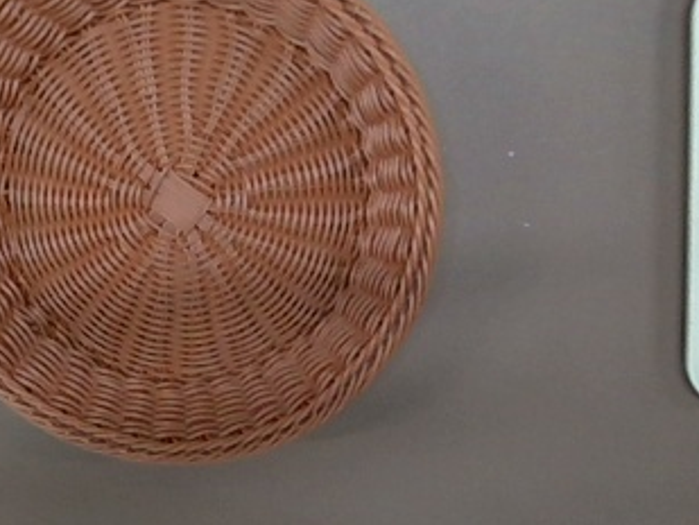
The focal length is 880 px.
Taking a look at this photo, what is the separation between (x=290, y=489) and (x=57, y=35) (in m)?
0.309

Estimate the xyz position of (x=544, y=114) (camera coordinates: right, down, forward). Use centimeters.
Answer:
(11.0, -8.4, 52.8)

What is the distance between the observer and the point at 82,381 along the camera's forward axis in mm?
508

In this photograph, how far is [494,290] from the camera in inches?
21.43

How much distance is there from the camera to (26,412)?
0.479 m

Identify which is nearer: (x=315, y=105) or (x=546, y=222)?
(x=315, y=105)

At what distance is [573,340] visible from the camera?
55.4cm

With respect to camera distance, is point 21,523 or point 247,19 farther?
point 21,523

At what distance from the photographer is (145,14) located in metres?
0.489

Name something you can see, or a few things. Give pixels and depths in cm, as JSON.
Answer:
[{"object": "basket", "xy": [173, 186], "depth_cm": 50.5}]

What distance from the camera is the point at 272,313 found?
52.3 cm

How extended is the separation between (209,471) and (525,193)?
0.260 m

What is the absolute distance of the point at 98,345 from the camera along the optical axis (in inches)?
20.44

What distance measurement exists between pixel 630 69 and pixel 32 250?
359mm

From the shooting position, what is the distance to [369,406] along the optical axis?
55.1cm

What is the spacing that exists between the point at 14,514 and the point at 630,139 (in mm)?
448

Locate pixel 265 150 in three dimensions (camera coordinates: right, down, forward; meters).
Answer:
(-0.048, -0.063, 0.503)
